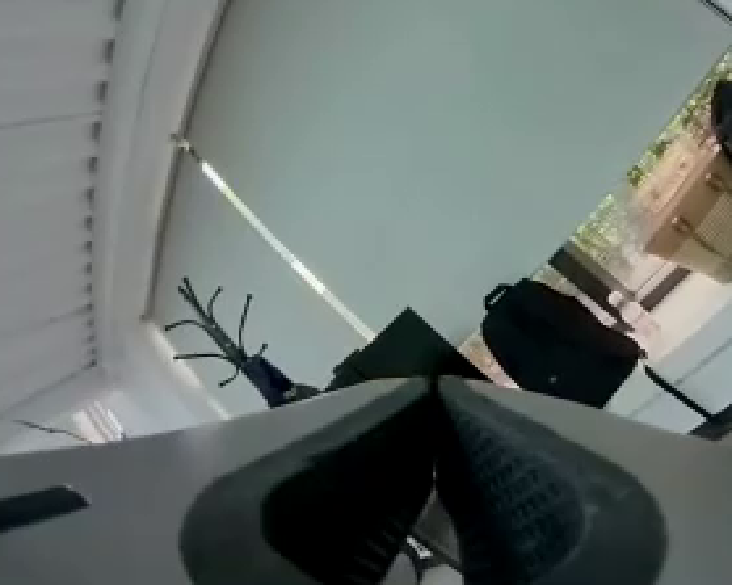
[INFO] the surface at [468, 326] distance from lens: 1.602m
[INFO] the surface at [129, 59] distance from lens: 1.695m
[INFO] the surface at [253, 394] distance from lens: 2.873m
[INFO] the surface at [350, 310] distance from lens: 1.948m
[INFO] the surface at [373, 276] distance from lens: 1.771m
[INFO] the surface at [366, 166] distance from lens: 1.536m
